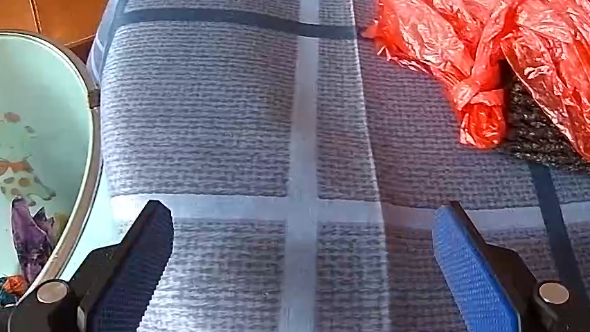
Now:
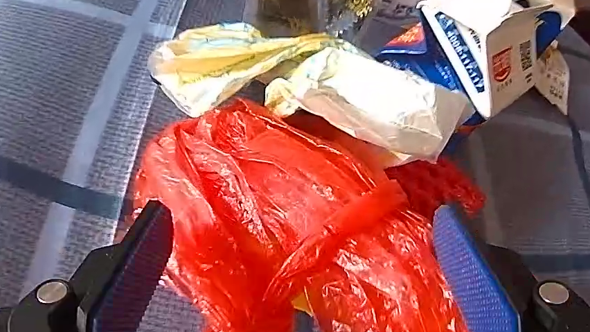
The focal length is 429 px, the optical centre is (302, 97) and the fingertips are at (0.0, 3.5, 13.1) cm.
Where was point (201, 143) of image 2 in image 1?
out of view
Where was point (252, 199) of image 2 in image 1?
out of view
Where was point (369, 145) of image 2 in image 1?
out of view
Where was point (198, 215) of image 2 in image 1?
[423, 16]
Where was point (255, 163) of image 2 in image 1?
out of view
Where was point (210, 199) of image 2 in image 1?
[428, 3]
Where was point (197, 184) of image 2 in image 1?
out of view
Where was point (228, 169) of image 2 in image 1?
out of view
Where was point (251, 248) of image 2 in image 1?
[462, 28]
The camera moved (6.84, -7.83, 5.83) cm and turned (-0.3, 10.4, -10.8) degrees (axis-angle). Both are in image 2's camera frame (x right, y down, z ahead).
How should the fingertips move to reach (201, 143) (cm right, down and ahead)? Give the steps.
Same point in image 1: out of view, so can't triangulate
Depth: about 15.2 cm
Right of the camera = (x - centre x) * depth / focal length = (201 - 302) * 15.2 / 429 = -3.6 cm
Down from the camera = (y - centre y) * depth / focal length = (143 - 97) * 15.2 / 429 = 1.6 cm
Offset = (right, down, depth) - fingertips = (-3.6, 1.6, 15.2) - (0.0, 3.5, 13.1) = (-3.6, -1.9, 2.1) cm
Would the fingertips close on that exact spot? no
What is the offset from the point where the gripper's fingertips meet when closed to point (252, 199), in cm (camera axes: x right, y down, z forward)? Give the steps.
Same point in image 1: out of view, so can't triangulate
Depth: about 13.8 cm
Right of the camera = (x - centre x) * depth / focal length = (252 - 302) * 13.8 / 429 = -1.6 cm
Down from the camera = (y - centre y) * depth / focal length = (199 - 97) * 13.8 / 429 = 3.3 cm
Offset = (right, down, depth) - fingertips = (-1.6, 3.3, 13.8) - (0.0, 3.5, 13.1) = (-1.6, -0.2, 0.7) cm
Would the fingertips close on that exact spot? maybe
